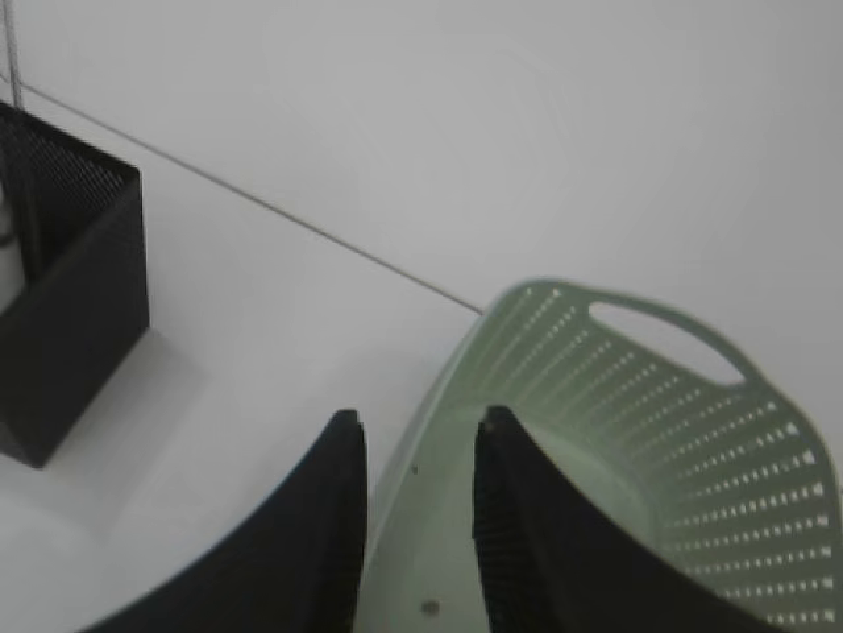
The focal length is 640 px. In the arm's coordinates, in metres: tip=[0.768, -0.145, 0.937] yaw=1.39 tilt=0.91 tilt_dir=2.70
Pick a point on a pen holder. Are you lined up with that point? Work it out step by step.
Pen holder: at (66, 292)
Going straight down, the gripper lands at: (283, 519)
Offset right in the image ≈ -0.077 m
Offset up in the image ≈ 0.051 m
Image right, in the arm's axes = (cos(yaw), sin(yaw)) = (cos(1.39), sin(1.39)) = (0.180, 0.984)
Image up, in the arm's axes = (-sin(yaw), cos(yaw)) = (-0.984, 0.180)
Move = offset right × image right + offset up × image up = -0.077 × (0.180, 0.984) + 0.051 × (-0.984, 0.180) = (-0.064, -0.067) m
Target = tip + move = (0.768, -0.145) + (-0.064, -0.067) = (0.704, -0.212) m
Distance to move = √((-0.064)² + (-0.067)²) = 0.093 m
Lined up (within 0.02 m)? 0.093 ≥ 0.02, so no
